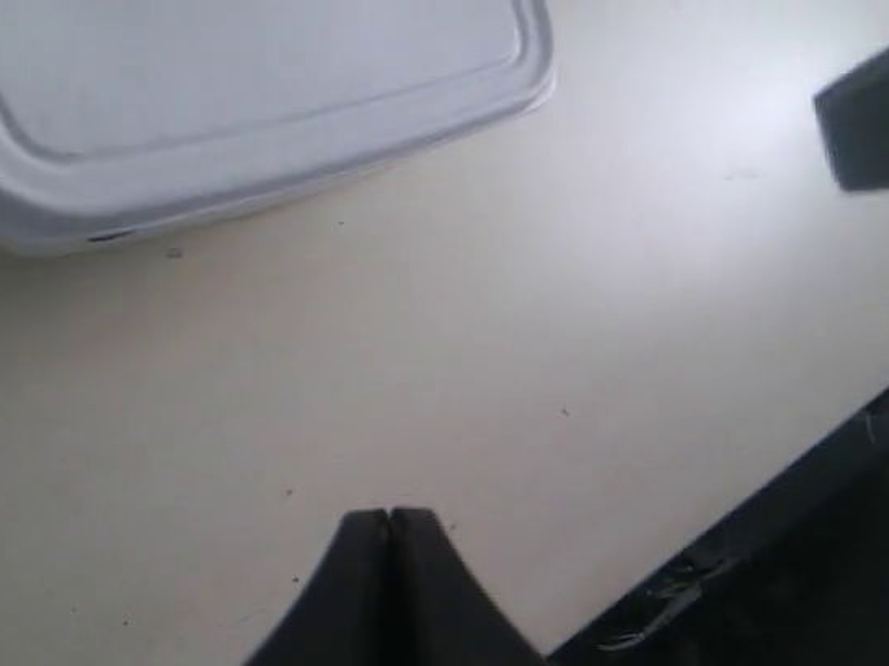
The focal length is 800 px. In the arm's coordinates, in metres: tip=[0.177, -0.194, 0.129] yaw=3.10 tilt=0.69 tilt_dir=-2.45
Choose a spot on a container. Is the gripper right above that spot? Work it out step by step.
Container: pixel (237, 98)
Where the gripper would land: (139, 494)
Offset right in the image: about 0.007 m
Offset up in the image: about 0.103 m
Image right, in the arm's axes = (cos(yaw), sin(yaw)) = (cos(3.10), sin(3.10)) = (-0.999, 0.042)
Image up, in the arm's axes = (-sin(yaw), cos(yaw)) = (-0.042, -0.999)
Move = offset right * image right + offset up * image up = 0.007 * (-0.999, 0.042) + 0.103 * (-0.042, -0.999) = (-0.011, -0.103) m
Goal = tip + move = (0.177, -0.194) + (-0.011, -0.103) = (0.166, -0.297) m
Distance to move = sqrt((-0.011)^2 + (-0.103)^2) = 0.104 m
Lined up (within 0.02 m)? 0.104 >= 0.02, so no
